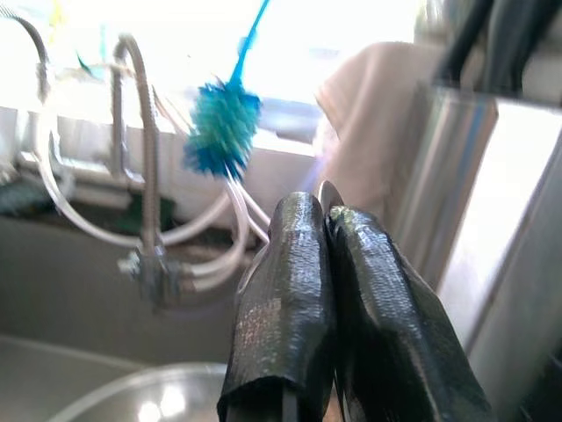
the spot at 299,240 compared to the spot at 70,260, nearer: the spot at 299,240
the spot at 10,99 observed depth: 48.8 cm
true distance the spot at 70,260 to the spot at 299,240: 50.7 cm
the spot at 301,229 z-depth: 7.2 cm
farther target (the spot at 176,120, the spot at 90,134): the spot at 90,134
the spot at 140,46 depth value: 33.7 cm
